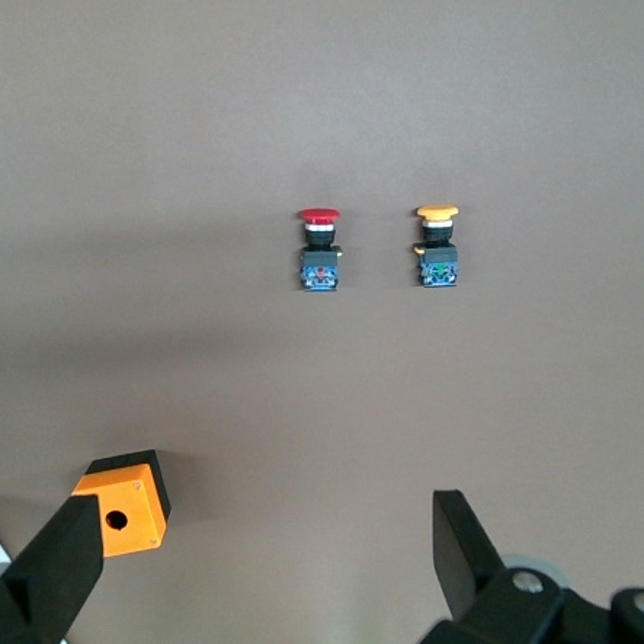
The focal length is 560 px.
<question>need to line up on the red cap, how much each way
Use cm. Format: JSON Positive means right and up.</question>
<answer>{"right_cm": 2.6, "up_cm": 9.3}</answer>
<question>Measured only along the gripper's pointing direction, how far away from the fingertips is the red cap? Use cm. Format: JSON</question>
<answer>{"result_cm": 38.4}</answer>
